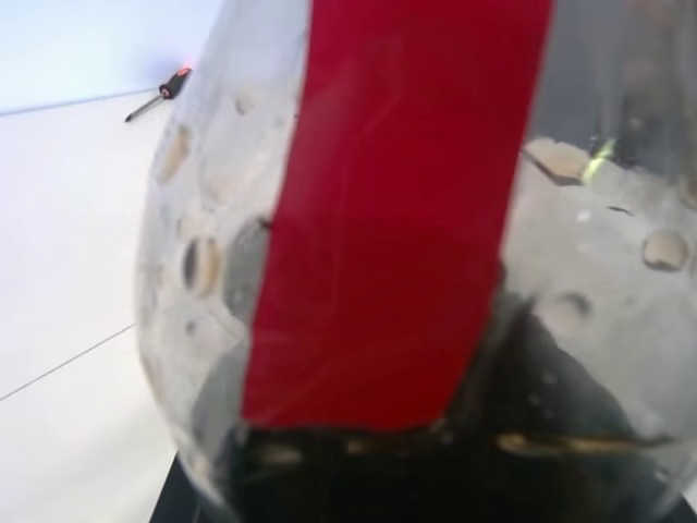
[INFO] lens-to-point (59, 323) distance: 9.5 inches
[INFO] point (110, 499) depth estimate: 6.8 inches
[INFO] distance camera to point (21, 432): 7.5 inches
